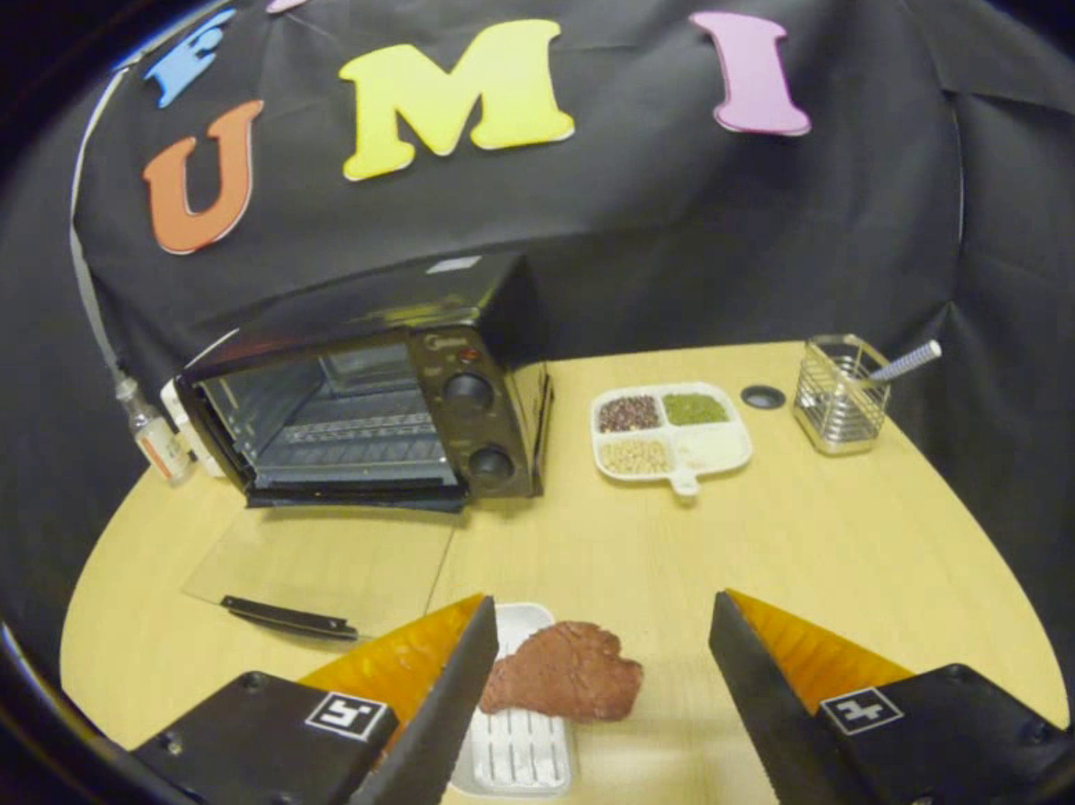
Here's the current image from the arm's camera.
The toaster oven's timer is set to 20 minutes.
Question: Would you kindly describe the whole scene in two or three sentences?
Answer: A pale wooden table stands in front of a black cloth backdrop decorated with large colorful letters. On it are a black toaster oven with its glass door lowered, a white sectioned dish, a metal wire basket with a handle sticking out, and a reddish-brown piece resting on a white tray. Two gripper fingers with orange inner parts extend into view from the bottom.

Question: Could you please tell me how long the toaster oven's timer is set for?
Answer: The toaster oven's timer is set for 20 minutes.

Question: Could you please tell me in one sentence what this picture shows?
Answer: A two-fingered gripper reaches over a light wooden table holding a toaster oven with its door open, a divided dish of grains or beans, a wire basket and a reddish-brown lump on a white tray.

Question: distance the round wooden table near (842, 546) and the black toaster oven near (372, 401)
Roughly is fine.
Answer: ~537 mm

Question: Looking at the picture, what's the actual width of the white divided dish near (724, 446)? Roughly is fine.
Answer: ~161 mm

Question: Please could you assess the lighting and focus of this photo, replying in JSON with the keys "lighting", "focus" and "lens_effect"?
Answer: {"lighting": "adequate, with the table bright against a dark backdrop", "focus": "slightly soft", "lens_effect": "wide-angle distortion with dark corners"}

